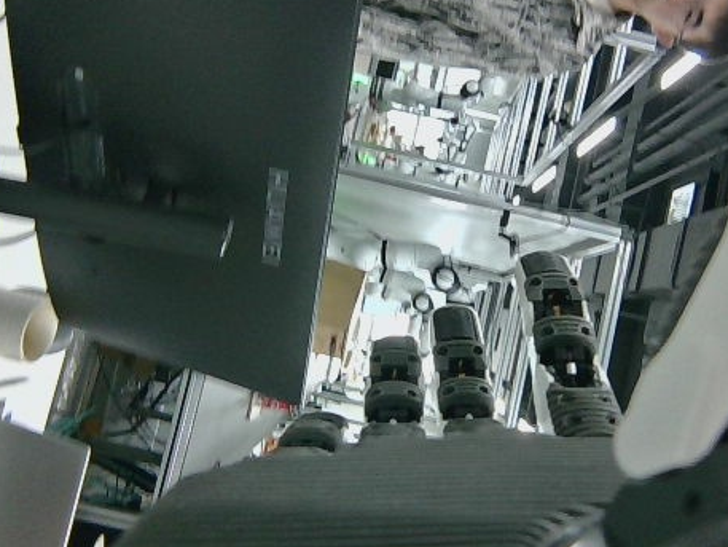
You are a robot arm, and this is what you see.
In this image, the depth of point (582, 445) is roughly 4.1 inches.
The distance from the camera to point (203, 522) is 3.5 inches.
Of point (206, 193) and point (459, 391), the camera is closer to point (459, 391).
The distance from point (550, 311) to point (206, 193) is 21.3 inches.
